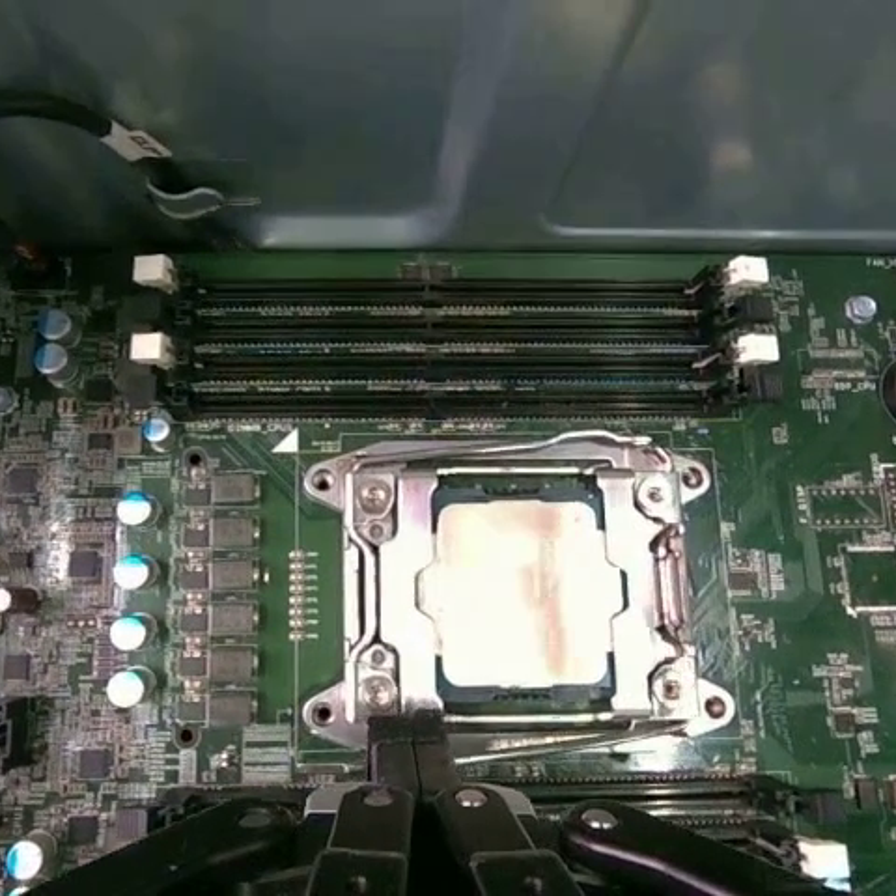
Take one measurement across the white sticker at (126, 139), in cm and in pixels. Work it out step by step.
True span: about 1.1 cm
Opposite edges: (111, 130), (155, 158)
Span in pixels = sqrt((155 - 111)^2 + (158 - 130)^2) = 52 px
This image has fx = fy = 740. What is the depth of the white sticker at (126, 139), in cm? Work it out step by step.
Distance = focal length * true span / span in pixels = 740 * 1.1 / 52 = 15.7 cm
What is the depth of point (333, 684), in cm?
17.6
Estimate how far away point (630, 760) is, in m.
0.173
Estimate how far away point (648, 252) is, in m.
0.199
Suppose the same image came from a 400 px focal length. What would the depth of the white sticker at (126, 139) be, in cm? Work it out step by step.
Distance = focal length * true span / span in pixels = 400 * 1.1 / 52 = 8.5 cm
